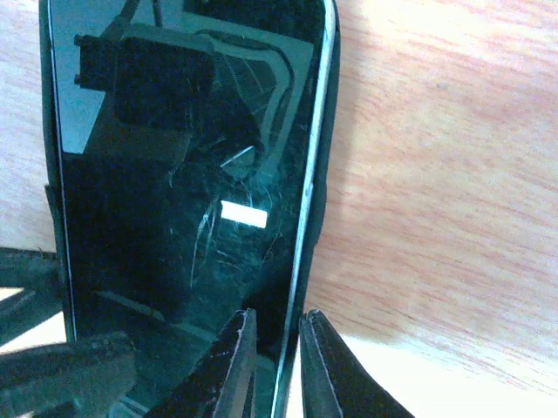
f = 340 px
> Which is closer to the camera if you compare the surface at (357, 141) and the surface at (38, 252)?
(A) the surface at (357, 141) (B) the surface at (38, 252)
(A) the surface at (357, 141)
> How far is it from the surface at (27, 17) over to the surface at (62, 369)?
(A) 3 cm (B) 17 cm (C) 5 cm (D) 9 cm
(D) 9 cm
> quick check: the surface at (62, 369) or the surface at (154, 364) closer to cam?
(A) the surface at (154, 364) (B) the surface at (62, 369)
(B) the surface at (62, 369)
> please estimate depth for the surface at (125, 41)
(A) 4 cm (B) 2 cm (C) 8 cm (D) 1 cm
(C) 8 cm
